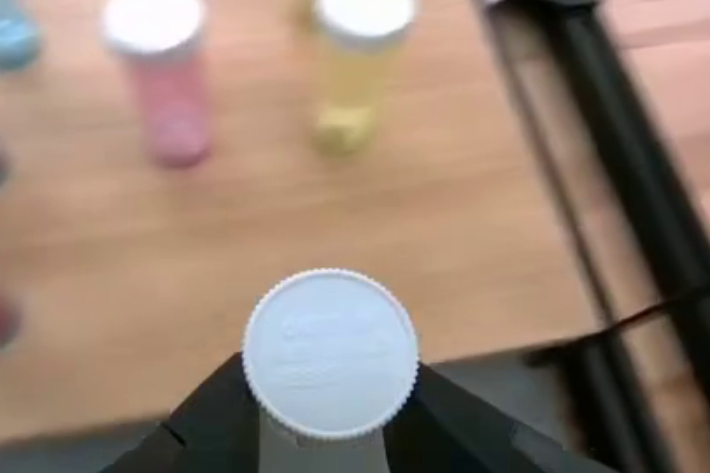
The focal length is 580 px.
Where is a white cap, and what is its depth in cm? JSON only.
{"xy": [330, 347], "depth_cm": 8.5}
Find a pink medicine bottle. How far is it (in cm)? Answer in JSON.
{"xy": [155, 7], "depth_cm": 15.6}
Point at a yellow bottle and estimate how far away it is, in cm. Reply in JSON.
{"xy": [365, 0], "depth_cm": 15.8}
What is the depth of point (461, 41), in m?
0.23
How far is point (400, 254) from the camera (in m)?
0.20
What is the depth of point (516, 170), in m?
0.21
